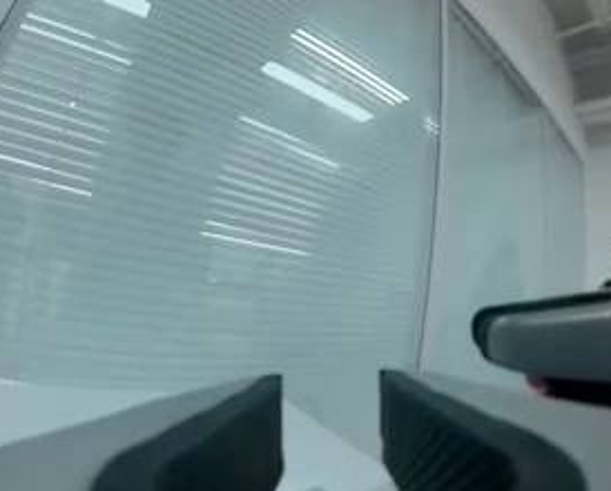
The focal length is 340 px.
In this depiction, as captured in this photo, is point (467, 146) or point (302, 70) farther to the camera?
point (467, 146)

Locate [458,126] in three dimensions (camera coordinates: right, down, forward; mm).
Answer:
(584, -449, 1161)

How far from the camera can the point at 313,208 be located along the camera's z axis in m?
0.765

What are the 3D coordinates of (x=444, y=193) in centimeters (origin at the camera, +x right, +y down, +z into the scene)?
(48.0, -17.6, 109.4)

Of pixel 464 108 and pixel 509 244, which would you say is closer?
pixel 464 108

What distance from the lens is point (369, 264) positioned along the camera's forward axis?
87.3cm

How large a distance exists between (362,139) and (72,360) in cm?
80.7

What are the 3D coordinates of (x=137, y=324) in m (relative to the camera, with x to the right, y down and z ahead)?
(-0.291, 0.141, 0.549)

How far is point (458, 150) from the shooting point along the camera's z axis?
1159 millimetres

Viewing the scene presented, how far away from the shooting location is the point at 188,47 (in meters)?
0.578

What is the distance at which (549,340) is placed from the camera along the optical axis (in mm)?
120

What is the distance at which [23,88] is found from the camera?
420mm

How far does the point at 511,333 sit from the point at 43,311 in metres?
0.606

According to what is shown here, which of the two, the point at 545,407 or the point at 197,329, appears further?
the point at 197,329

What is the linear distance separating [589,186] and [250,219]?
3622 millimetres

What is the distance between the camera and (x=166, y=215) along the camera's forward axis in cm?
57.5

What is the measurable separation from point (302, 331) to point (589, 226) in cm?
338.2

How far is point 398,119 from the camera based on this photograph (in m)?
0.944

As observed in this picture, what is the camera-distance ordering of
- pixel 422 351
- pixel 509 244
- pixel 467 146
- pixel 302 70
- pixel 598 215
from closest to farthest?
1. pixel 302 70
2. pixel 422 351
3. pixel 467 146
4. pixel 509 244
5. pixel 598 215

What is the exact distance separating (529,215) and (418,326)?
3.667ft

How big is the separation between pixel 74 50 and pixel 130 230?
335mm

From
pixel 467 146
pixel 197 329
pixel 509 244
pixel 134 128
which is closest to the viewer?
pixel 134 128

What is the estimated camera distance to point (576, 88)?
2566mm
